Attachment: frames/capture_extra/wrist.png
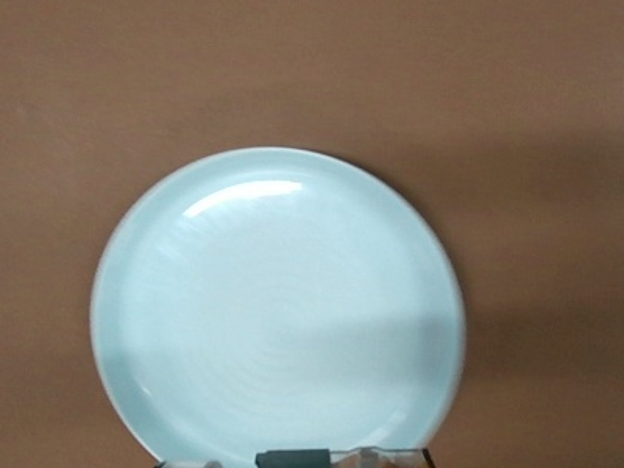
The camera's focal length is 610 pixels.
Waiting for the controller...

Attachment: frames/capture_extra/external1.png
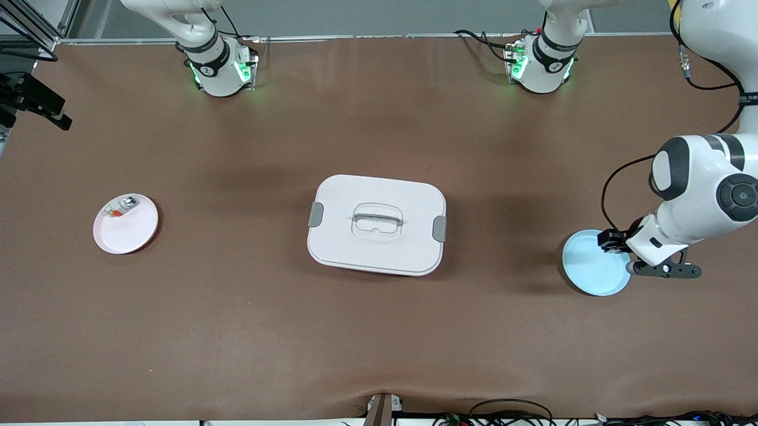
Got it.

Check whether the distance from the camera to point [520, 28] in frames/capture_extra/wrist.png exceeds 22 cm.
Yes.
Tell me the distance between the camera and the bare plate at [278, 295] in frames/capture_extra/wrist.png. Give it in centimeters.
It's about 30.8 cm away.
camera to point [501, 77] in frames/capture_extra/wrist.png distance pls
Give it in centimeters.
Depth: 29.1 cm.
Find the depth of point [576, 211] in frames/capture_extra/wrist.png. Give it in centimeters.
The camera is 29.4 cm from point [576, 211] in frames/capture_extra/wrist.png.
